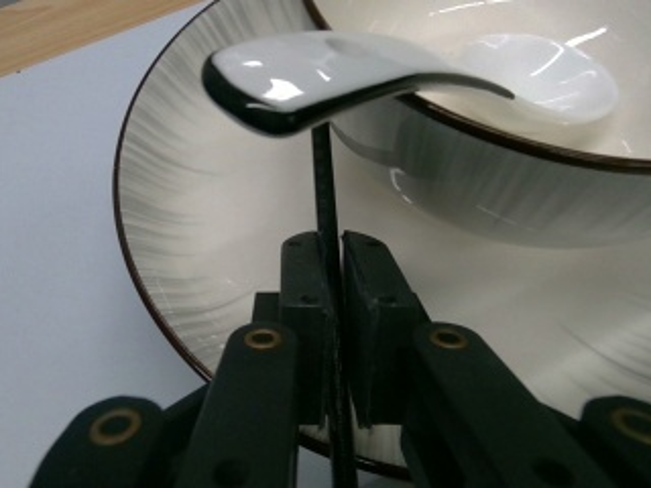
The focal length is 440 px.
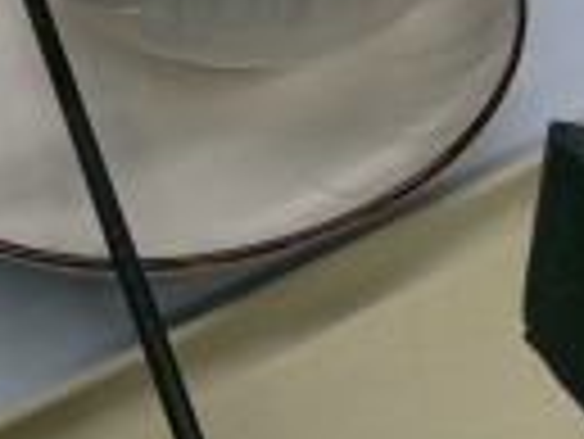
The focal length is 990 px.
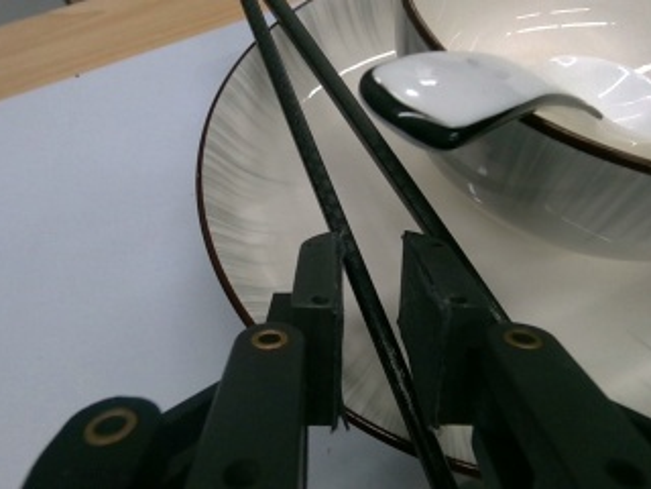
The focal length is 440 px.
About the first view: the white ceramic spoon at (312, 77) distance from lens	2.2 inches
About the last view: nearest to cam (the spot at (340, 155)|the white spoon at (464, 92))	the white spoon at (464, 92)
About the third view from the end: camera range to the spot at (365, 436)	3.3 inches
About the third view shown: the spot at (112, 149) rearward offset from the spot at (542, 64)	1.7 inches
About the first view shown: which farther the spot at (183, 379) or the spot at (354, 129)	the spot at (183, 379)
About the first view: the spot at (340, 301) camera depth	3.6 inches
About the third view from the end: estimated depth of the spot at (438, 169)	3.3 inches
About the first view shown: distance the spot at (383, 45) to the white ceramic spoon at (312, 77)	0.8 inches
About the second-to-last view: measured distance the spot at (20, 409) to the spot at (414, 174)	3.5 inches
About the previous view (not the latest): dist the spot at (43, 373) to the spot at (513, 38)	4.9 inches
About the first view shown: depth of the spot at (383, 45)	2.8 inches
